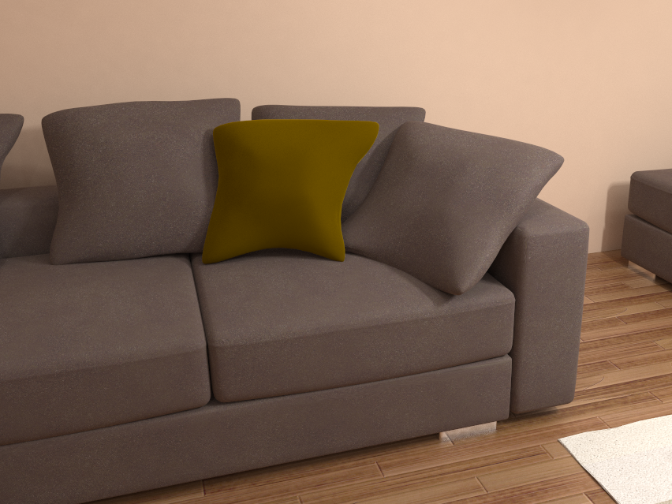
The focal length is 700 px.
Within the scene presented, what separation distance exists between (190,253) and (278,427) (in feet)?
2.98

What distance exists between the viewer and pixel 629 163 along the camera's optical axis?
399 cm

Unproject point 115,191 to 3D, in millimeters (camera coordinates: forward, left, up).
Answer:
(2611, 820, 227)

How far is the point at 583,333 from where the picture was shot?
10.5 ft

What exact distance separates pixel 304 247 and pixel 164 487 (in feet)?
3.06

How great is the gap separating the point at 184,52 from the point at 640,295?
8.34 ft

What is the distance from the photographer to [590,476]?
7.47ft

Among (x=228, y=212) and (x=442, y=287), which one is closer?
(x=442, y=287)

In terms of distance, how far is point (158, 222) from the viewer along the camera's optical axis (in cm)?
264

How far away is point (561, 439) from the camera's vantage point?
2.45 meters

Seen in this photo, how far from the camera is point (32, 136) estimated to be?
3.13 metres

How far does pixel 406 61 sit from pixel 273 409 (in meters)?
1.98

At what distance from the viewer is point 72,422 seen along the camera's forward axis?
205 centimetres

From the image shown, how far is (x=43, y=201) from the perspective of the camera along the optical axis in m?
2.80

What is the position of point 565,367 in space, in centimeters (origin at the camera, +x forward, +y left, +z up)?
(248, -82, -41)

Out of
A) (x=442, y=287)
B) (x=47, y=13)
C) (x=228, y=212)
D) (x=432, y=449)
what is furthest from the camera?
(x=47, y=13)

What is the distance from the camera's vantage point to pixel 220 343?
6.90 feet

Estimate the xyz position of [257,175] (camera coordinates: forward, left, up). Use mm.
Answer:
(2545, 286, 279)

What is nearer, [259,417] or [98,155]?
[259,417]

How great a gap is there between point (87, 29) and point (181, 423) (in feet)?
6.02

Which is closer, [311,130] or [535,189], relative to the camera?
[535,189]

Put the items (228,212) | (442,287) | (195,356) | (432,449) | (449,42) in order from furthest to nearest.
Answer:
(449,42) > (228,212) > (432,449) > (442,287) > (195,356)

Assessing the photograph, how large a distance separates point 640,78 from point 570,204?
785 mm
